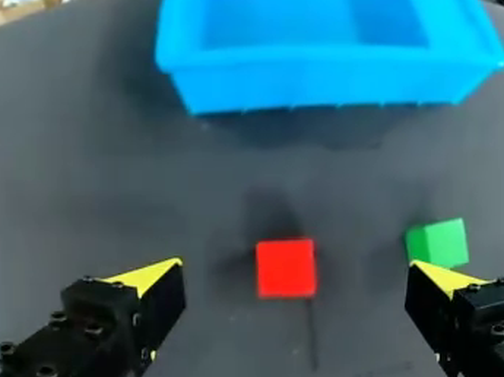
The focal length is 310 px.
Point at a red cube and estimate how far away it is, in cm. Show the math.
Position in the image: (285, 268)
Edges: (256, 268), (316, 268)
Size in pixels = 316 - 256 = 60 px
Actual size ≈ 3.2 cm
Distance from the camera = focal length · actual size / size in pixels = 310 · 3.2 / 60 = 16.5 cm
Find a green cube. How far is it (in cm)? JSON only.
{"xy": [438, 243], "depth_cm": 17.0}
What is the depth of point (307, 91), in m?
0.20
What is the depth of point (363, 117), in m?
0.23
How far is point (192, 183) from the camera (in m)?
0.20
